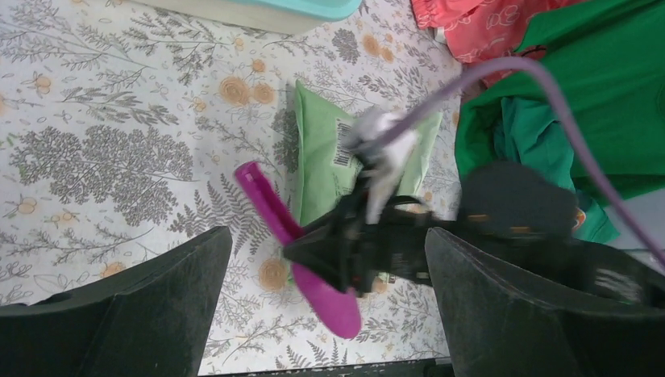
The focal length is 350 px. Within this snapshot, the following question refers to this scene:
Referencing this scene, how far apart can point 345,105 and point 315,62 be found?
8.0cm

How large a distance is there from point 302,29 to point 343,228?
0.337 m

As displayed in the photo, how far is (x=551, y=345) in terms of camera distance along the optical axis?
0.215 ft

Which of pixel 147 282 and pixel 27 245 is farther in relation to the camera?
pixel 27 245

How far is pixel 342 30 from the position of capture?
1.898 ft

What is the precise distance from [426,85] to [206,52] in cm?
43.5

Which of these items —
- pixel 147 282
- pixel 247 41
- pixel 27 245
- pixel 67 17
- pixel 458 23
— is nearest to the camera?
pixel 147 282

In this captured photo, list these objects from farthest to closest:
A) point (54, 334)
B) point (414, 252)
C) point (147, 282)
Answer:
point (414, 252) → point (147, 282) → point (54, 334)

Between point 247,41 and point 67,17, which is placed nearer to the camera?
point 67,17

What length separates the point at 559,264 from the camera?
0.665 ft

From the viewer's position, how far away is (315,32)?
542 mm

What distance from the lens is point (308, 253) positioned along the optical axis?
32.5cm

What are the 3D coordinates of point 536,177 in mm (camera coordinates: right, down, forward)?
(120, -7, 203)

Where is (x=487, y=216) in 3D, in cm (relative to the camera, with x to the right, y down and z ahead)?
(8.7, 1.6, 19.3)

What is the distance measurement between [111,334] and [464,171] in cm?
72.3

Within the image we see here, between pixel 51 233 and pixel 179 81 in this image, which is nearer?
pixel 51 233

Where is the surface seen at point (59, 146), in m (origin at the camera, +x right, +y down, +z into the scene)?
(-0.260, -0.040, 0.327)

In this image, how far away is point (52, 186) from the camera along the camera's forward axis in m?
0.319

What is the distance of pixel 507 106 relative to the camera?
689 mm

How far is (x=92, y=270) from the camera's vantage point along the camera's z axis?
327 millimetres

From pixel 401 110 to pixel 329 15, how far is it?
25.5cm

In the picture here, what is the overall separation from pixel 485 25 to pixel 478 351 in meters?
0.770

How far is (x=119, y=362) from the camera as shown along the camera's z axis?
73 mm
